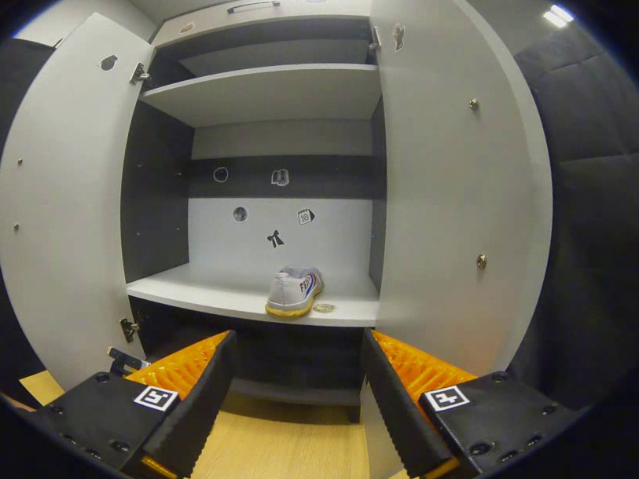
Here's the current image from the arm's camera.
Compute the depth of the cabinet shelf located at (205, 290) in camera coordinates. Seen from the camera, the cabinet shelf located at (205, 290) lies at a depth of 42.8 centimetres.
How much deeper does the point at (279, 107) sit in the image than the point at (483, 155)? Along the depth axis, the point at (279, 107) lies beyond the point at (483, 155) by 39.1 centimetres.
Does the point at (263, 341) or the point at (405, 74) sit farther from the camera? Of the point at (263, 341) and the point at (405, 74), the more distant from the viewpoint is the point at (263, 341).
